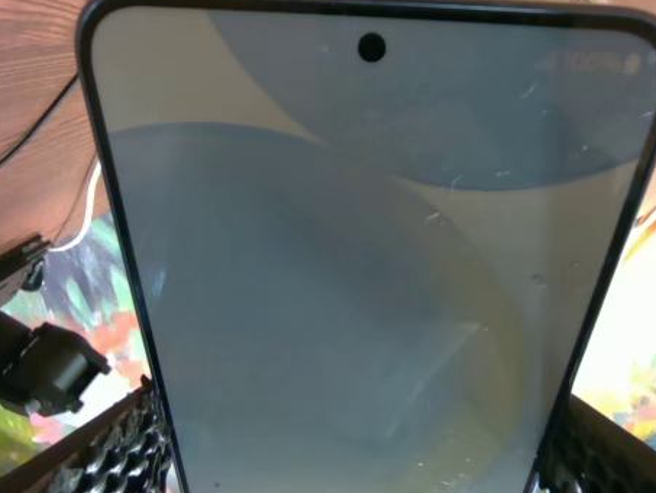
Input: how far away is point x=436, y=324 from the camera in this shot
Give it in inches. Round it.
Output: Maybe 3 inches.
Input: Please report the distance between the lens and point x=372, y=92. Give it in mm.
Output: Point x=372, y=92 sits about 63 millimeters away.
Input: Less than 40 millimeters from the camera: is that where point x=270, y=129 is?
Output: no
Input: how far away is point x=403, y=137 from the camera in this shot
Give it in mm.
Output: Its depth is about 65 millimeters.
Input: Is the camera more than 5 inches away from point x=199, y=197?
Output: no
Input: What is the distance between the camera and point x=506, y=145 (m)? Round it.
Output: Somewhere near 0.06 meters.
